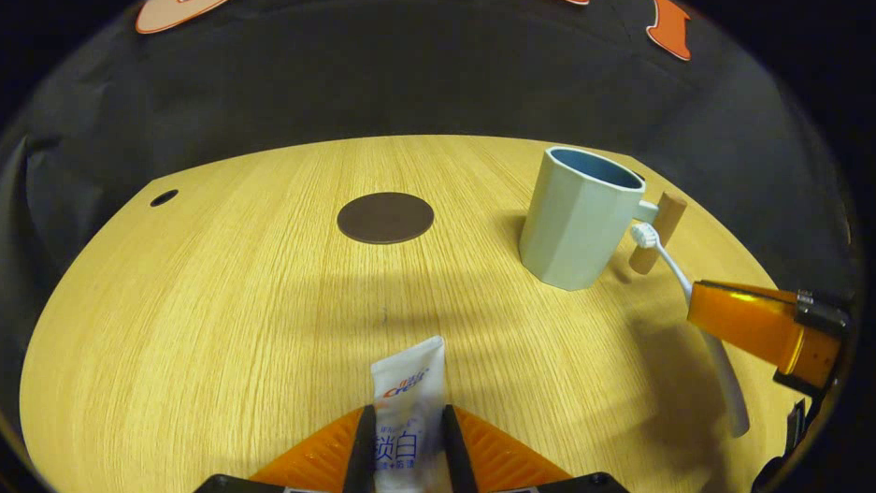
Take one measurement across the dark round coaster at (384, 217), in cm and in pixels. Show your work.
Actual size ~ 9.0 cm
Opposite edges: (337, 218), (433, 218)
Size in the image = 433 - 337 = 96 px
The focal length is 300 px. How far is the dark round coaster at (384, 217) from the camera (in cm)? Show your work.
Depth = focal length * actual size / size in the image = 300 * 9.0 / 96 = 28.1 cm
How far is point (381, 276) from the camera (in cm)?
22.3
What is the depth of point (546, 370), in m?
0.171
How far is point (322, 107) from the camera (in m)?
0.329
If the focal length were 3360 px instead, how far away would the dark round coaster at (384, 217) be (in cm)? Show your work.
Depth = focal length * actual size / size in the image = 3360 * 9.0 / 96 = 315.0 cm
